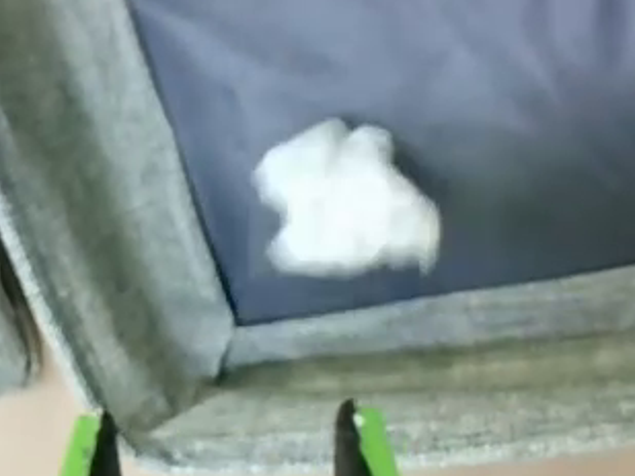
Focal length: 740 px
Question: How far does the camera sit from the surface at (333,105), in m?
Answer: Roughly 0.297 metres from the viewpoint.

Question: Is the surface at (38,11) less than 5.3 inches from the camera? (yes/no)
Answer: no

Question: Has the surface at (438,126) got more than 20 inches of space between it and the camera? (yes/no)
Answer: no

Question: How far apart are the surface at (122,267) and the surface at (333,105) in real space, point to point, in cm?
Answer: My estimate is 11.5 centimetres.

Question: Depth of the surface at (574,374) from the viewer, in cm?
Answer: Depth: 27.3 centimetres.

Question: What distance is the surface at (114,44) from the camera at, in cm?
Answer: It's roughly 30.0 centimetres from the lens.

